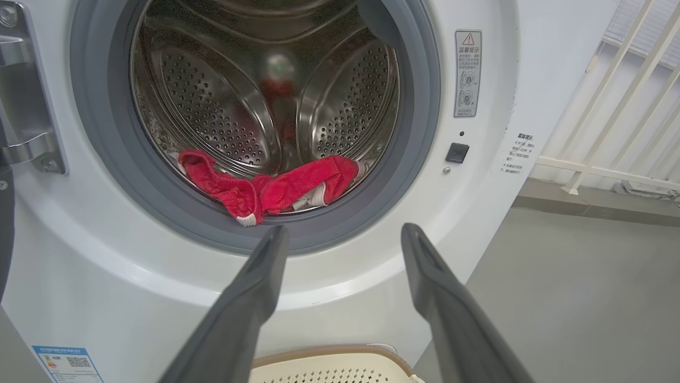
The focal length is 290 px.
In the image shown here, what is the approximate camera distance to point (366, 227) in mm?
363

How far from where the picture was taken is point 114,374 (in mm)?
427

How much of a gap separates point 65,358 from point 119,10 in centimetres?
46.8

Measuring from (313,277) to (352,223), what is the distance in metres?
0.101

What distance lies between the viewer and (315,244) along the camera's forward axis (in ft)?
1.184

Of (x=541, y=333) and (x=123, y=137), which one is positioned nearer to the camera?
(x=123, y=137)

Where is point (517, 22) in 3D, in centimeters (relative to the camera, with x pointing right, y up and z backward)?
(15.3, 14.5, -24.0)

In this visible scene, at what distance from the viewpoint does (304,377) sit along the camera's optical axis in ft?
1.505

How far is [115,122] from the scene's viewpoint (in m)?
0.251

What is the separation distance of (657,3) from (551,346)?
1.191 meters

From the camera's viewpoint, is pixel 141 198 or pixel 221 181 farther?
pixel 221 181

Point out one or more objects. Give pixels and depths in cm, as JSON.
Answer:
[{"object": "clothes", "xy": [273, 190], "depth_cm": 39.2}, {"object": "door hinge bracket", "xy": [24, 91], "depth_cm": 21.5}]

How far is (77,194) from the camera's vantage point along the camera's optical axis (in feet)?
0.908

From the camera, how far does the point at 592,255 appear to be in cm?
101.8

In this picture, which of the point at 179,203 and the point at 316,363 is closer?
the point at 179,203

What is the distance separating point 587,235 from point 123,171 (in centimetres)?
147.5

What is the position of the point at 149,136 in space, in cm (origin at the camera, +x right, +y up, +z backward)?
(-21.4, 6.1, -32.2)

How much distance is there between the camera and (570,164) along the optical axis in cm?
118.2
